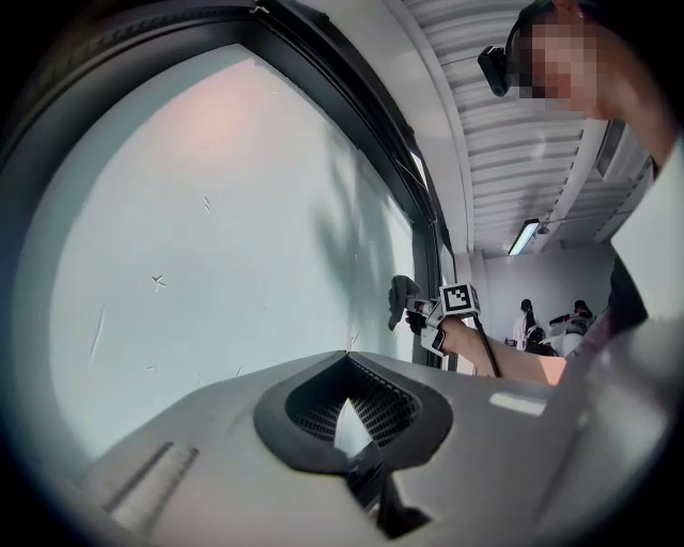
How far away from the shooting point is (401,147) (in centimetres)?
35.8

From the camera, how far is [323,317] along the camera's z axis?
22.4 cm

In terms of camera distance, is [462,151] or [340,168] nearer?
[340,168]

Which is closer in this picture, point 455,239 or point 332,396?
point 332,396

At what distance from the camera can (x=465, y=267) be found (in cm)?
264.1

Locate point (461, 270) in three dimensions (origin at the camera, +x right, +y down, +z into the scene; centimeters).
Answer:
(221.3, -2.0, 263.3)

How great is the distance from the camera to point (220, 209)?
0.13 metres

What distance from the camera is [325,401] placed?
7.7 cm

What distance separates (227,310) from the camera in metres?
0.13

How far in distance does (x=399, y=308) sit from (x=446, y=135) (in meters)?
1.41

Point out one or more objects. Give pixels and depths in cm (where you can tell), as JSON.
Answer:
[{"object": "cloth", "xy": [400, 296], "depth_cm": 39.3}, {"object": "glass", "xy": [215, 234]}]

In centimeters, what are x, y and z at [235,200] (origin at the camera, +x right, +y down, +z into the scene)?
(-11.3, -7.6, 14.4)

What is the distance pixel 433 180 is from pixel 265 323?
5.991 feet

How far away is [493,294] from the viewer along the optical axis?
263.6cm

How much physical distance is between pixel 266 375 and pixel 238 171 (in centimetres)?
19.9

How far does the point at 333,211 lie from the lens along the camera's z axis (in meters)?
0.27

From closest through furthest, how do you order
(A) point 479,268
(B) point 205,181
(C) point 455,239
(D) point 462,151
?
(B) point 205,181, (D) point 462,151, (C) point 455,239, (A) point 479,268

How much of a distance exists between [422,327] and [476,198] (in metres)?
2.29
